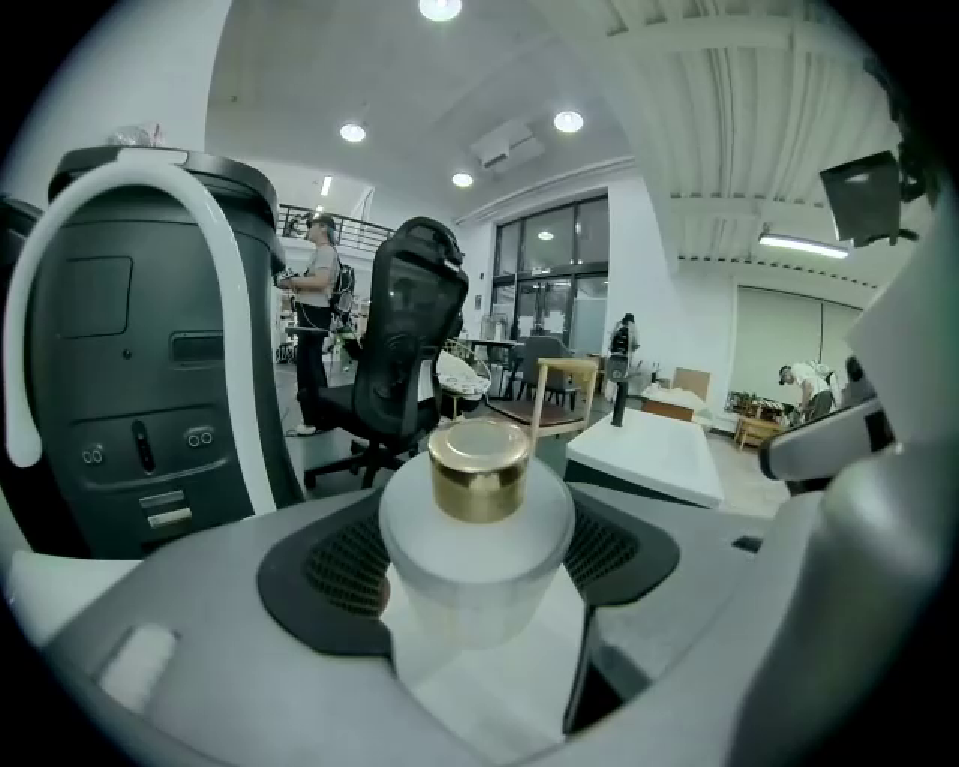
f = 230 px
<question>Check whether the gold cap measures more than 0.012 m from side to side.
A: Yes
B: No</question>
<answer>A</answer>
